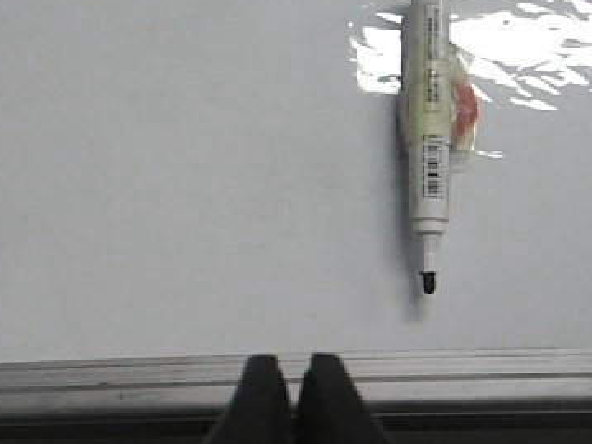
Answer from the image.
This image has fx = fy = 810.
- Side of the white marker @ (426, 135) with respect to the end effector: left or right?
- The answer is right.
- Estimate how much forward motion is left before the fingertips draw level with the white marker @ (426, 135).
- Close to 19.0 cm.
